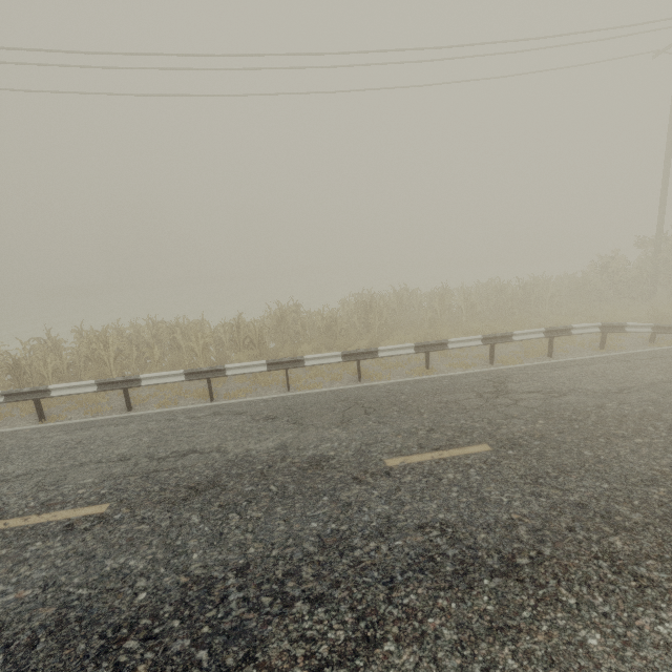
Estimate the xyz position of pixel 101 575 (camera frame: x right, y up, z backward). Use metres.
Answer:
(-2.60, -2.66, -3.72)

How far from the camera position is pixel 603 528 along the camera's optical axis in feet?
12.8

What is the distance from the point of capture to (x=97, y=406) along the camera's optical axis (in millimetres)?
9117

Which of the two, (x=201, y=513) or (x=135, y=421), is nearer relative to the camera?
(x=201, y=513)

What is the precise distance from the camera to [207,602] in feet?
11.0

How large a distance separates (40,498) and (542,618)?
21.8ft

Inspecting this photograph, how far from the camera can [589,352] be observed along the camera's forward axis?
10.6 meters

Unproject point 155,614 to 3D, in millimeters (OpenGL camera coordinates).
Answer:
(-1757, -2721, -3279)

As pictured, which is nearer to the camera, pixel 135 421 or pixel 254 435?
pixel 254 435

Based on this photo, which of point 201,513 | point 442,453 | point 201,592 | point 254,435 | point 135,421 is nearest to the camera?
point 201,592

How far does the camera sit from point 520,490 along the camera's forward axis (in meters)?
4.54

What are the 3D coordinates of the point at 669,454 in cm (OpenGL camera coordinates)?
(503, -178, -507)

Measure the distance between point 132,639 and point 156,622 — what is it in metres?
0.21

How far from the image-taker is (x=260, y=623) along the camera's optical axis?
315 centimetres

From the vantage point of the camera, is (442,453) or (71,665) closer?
(71,665)

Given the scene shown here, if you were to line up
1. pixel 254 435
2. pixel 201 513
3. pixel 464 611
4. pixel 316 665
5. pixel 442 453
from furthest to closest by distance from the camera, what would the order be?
1. pixel 254 435
2. pixel 442 453
3. pixel 201 513
4. pixel 464 611
5. pixel 316 665

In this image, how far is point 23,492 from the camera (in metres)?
5.24

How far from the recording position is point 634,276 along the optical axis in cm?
1642

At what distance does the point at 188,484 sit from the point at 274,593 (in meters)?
2.41

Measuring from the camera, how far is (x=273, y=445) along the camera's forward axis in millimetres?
6074
